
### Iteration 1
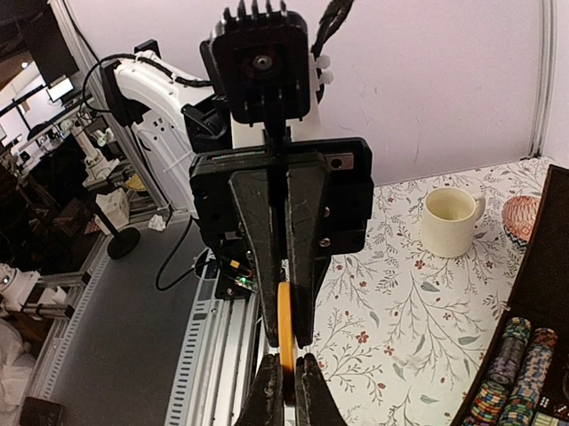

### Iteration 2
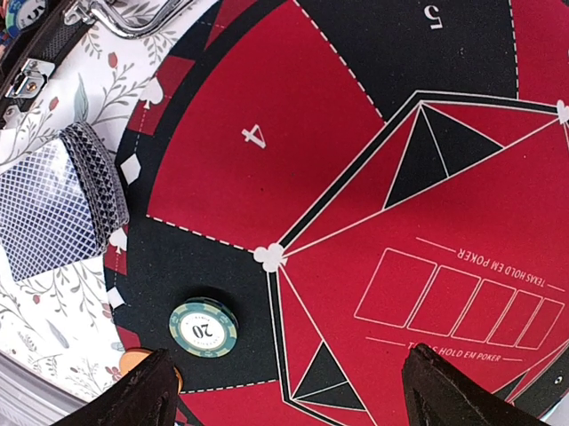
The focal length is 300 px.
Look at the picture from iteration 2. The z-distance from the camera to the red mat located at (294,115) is 13.8 centimeters.

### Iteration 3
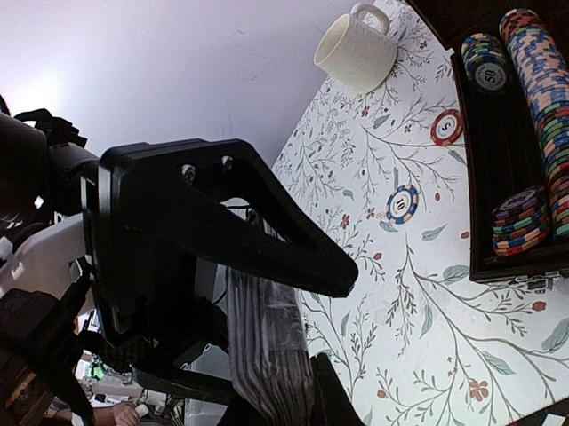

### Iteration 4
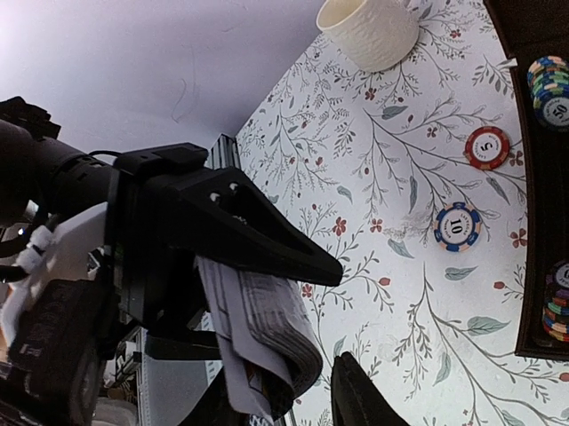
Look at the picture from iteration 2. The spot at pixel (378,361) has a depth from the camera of 17.4 centimeters.
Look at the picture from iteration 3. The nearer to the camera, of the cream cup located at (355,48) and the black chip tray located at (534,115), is the black chip tray.
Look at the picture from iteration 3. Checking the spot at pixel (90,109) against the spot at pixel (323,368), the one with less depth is the spot at pixel (323,368).
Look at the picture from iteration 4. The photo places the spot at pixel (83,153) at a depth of 15.0 centimeters.
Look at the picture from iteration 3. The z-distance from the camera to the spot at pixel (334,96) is 51.5 centimeters.
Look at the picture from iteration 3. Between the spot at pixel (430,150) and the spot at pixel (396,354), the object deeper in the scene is the spot at pixel (430,150).
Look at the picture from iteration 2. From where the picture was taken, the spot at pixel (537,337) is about 17.3 centimeters away.
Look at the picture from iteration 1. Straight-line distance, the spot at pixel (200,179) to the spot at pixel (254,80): 6.2 centimeters.
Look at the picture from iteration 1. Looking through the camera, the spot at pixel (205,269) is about 61.6 centimeters away.
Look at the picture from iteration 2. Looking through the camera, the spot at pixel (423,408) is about 7.7 centimeters away.
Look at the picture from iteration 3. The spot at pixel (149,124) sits 66.7 centimeters from the camera.
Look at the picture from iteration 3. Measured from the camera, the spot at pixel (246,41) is 58.3 centimeters away.
